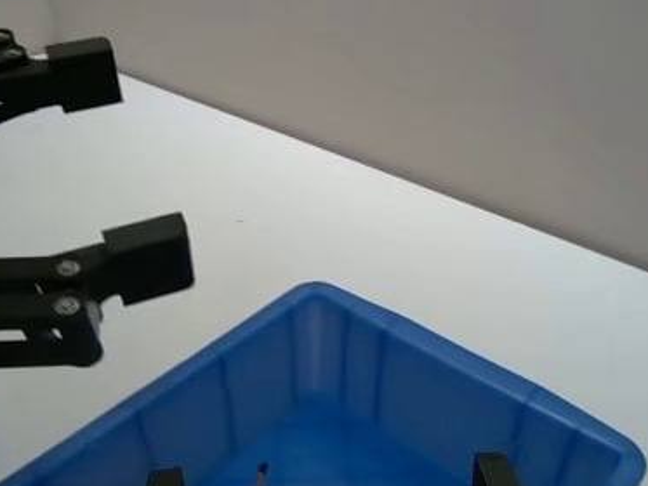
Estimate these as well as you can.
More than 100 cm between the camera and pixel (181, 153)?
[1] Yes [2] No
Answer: [2] No
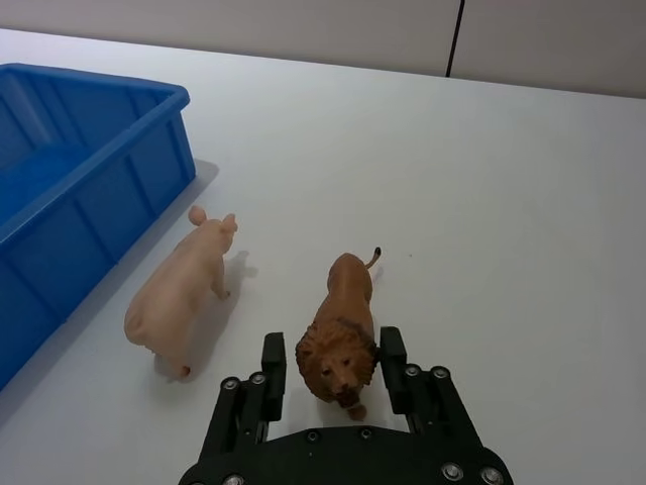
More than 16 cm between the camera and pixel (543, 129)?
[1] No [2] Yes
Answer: [2] Yes
